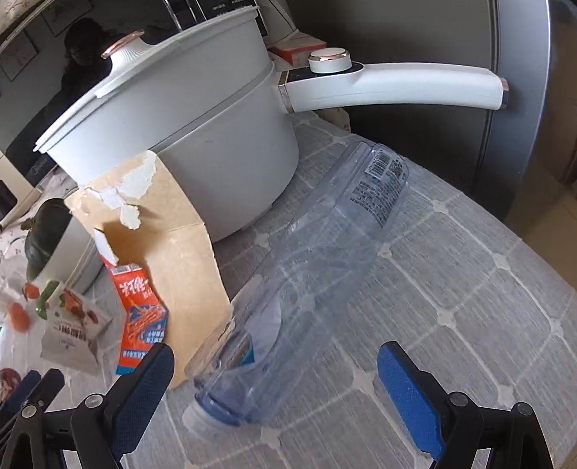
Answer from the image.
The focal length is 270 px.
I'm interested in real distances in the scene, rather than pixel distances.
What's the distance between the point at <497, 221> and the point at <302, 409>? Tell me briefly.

Roughly 219 mm in a straight line.

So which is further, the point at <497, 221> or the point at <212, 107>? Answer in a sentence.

I'd go with the point at <497, 221>.

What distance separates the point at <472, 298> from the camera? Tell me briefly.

About 152 mm.

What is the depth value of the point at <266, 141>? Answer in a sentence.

The point at <266, 141> sits about 207 mm away.

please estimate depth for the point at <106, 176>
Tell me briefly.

152 mm.

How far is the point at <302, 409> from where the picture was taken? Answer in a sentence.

It's 142 mm away.

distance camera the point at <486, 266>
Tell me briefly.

Maybe 161 mm.

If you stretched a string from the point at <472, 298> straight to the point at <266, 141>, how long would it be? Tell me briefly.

Best guess: 196 mm.

